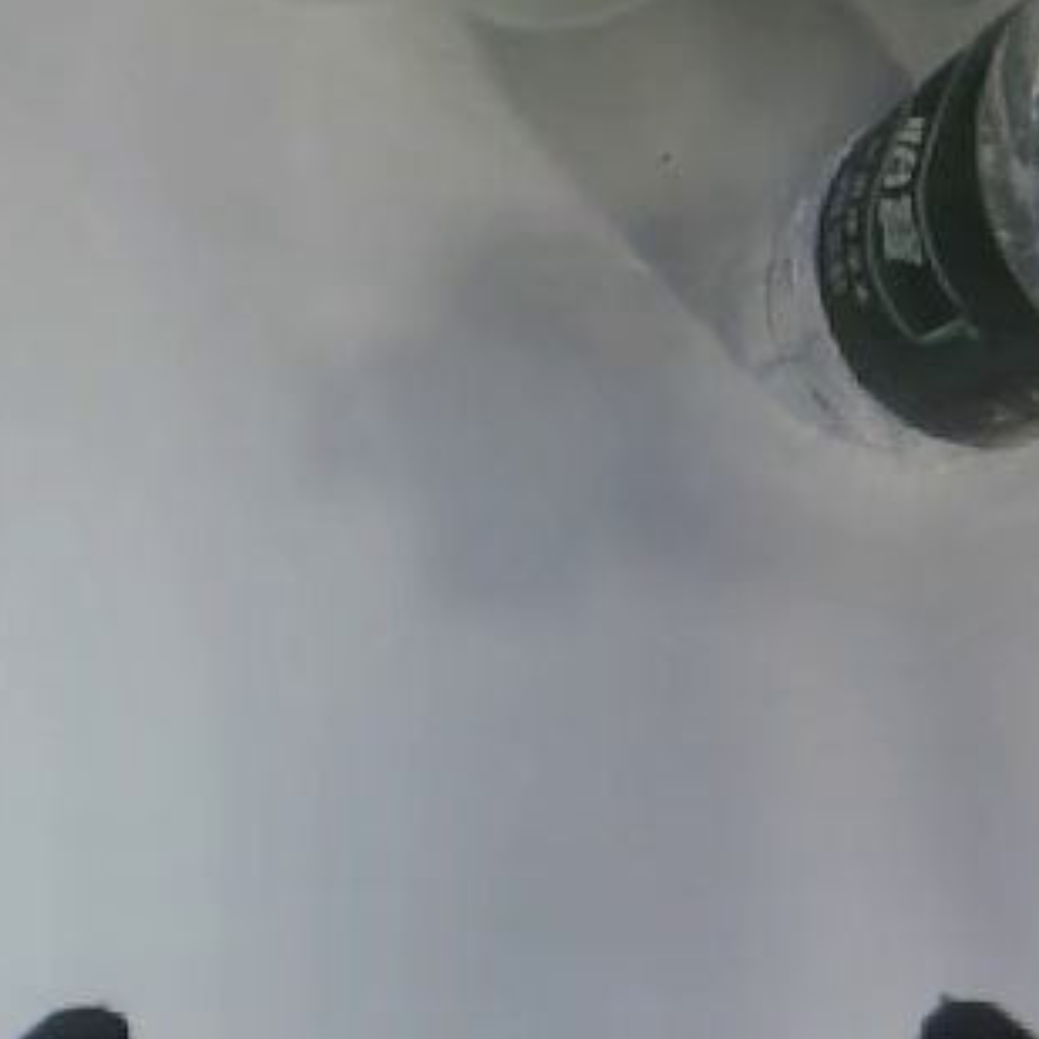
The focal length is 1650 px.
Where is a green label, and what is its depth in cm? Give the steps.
Location: (939, 331)
Endpoints: (889, 118), (1036, 436)
Apparent size = √((1036 - 889)² + (436 - 118)²) = 350 px
True size ≈ 5.3 cm
Depth = focal length × true size / apparent size = 1650 × 5.3 / 350 = 25.0 cm
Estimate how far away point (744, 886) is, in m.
0.293
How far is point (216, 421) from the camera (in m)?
0.274
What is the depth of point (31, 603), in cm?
26.7
